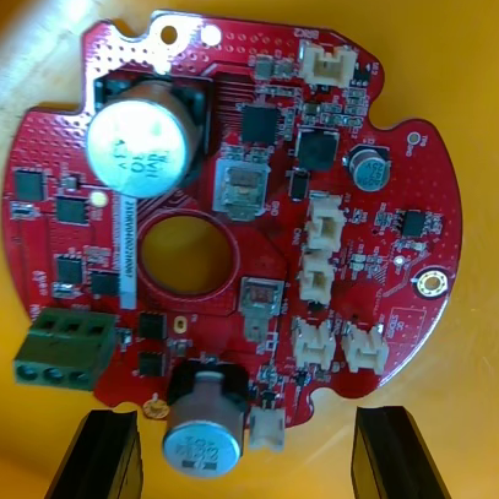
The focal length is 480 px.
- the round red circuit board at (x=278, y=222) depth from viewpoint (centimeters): 9.1
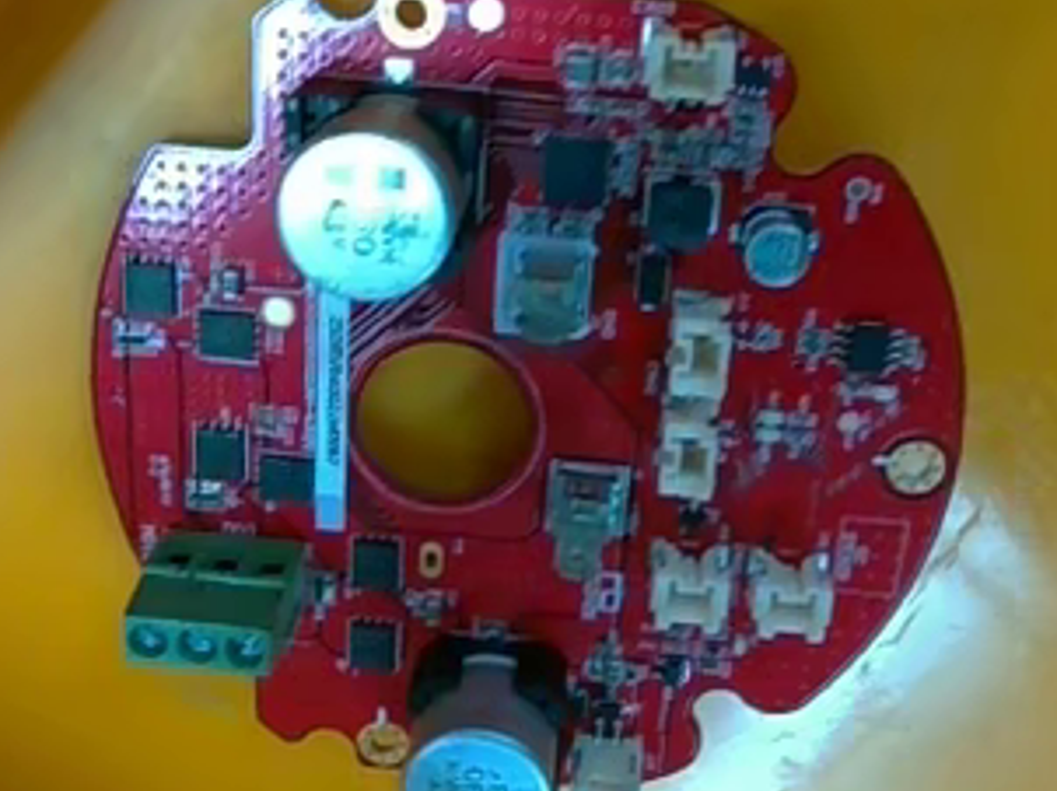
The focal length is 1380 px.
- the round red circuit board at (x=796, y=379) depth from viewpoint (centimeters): 14.0
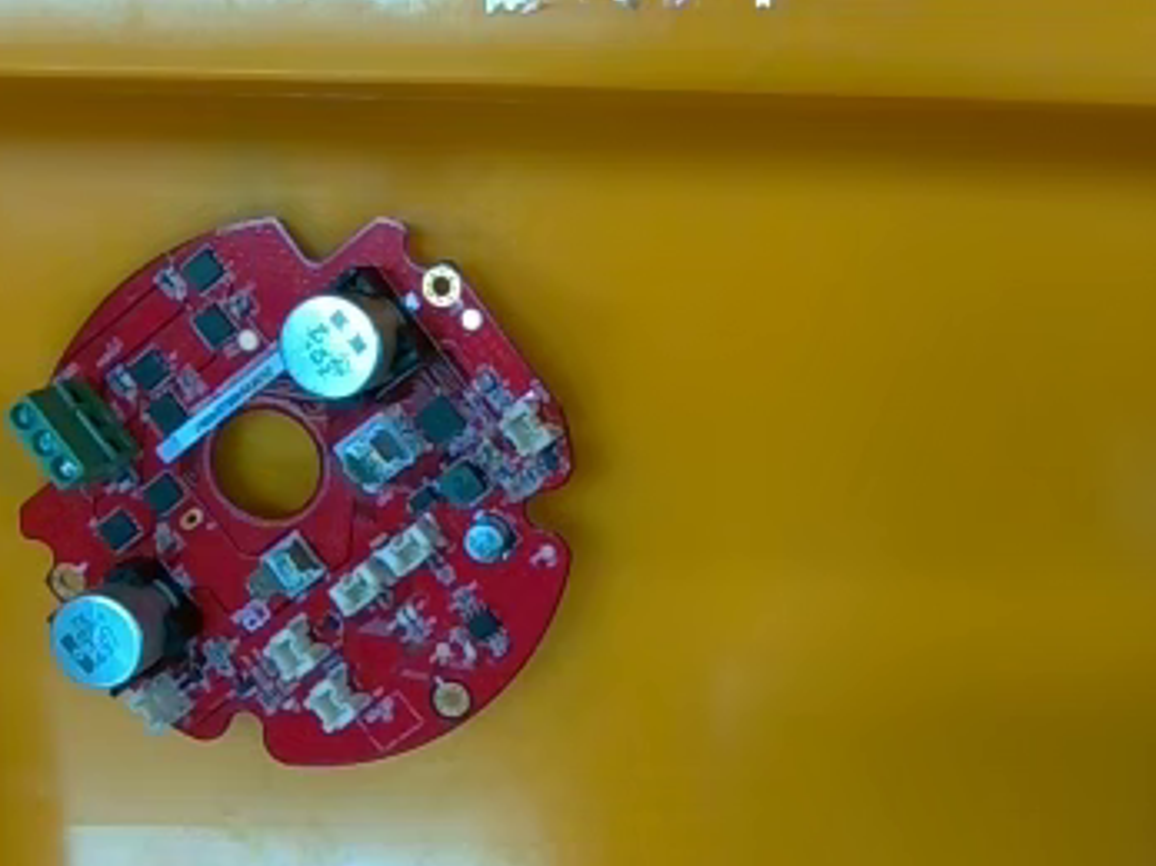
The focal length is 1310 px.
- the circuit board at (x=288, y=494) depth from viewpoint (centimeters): 21.8
